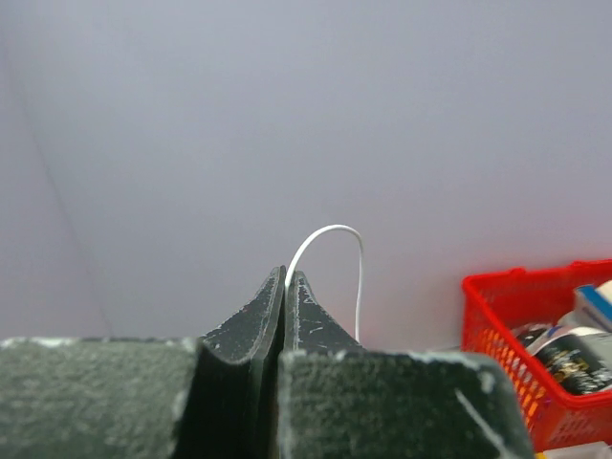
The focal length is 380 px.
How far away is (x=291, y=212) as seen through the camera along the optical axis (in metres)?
0.661

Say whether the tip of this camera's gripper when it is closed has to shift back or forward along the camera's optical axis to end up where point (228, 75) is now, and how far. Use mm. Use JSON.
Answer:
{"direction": "forward", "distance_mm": 373}

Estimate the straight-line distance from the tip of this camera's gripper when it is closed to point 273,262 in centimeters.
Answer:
56.5

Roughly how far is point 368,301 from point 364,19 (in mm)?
541

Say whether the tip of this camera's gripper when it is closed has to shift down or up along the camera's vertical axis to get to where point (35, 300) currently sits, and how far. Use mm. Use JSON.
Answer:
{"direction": "down", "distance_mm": 70}

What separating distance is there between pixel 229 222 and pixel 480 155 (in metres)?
0.462

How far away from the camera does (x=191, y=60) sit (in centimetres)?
50.3

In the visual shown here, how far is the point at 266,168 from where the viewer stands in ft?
1.998

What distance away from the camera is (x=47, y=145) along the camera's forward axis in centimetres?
52.2

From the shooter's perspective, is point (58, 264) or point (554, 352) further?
point (554, 352)

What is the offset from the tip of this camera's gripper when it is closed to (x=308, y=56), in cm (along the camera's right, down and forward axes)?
(1.1, -26.6, 38.0)

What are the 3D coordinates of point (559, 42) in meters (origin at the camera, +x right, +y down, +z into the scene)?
(0.403, -0.299, 0.585)

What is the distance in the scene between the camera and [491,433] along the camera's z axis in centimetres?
2.9

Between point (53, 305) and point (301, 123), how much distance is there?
17.34 inches

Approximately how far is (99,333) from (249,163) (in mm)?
402

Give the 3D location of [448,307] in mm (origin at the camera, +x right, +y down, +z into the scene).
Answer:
(338, 177, 874)

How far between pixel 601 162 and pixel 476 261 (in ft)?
0.990

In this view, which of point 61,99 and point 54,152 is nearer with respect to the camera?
point 61,99

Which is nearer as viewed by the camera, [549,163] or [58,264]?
[58,264]

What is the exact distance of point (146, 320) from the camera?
72.4 cm

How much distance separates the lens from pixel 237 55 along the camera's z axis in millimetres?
511

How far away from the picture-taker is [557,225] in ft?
2.602

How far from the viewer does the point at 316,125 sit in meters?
0.587

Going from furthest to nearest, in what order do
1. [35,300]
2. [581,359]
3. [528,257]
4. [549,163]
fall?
[528,257] > [549,163] > [581,359] > [35,300]

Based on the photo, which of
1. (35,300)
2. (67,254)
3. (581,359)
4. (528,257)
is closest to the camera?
(35,300)

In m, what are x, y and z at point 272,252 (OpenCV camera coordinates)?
(-0.061, 0.039, 0.698)

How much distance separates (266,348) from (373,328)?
836 millimetres
